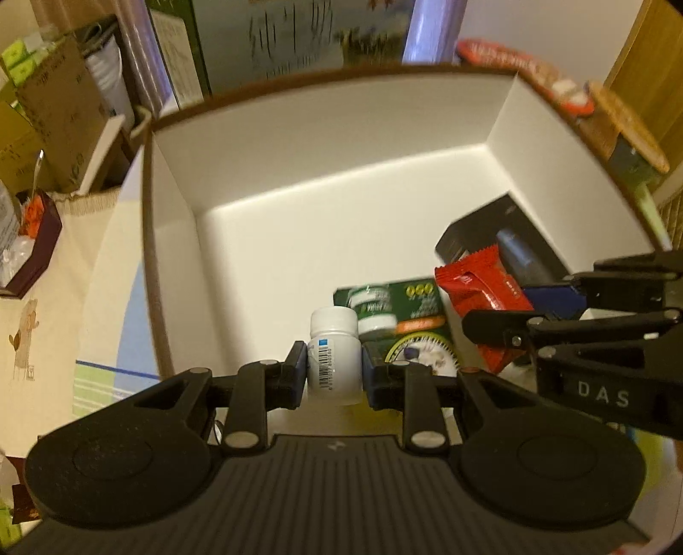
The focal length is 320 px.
i need the depth for the bottle at (334, 363)

13.5 cm

How far does the surface at (395, 255) lie from the point of view of this shot?

27.0 cm

I need to know which is nearer the camera, the surface at (113, 89) or the surface at (317, 271).

the surface at (317, 271)

Between the bottle at (334, 363) and the surface at (94, 316), what's the distance?

24.5 cm

hey which is further back, the surface at (338, 115) or the surface at (193, 121)

the surface at (338, 115)

From the camera, how far is the surface at (94, 316)?

23.1 cm

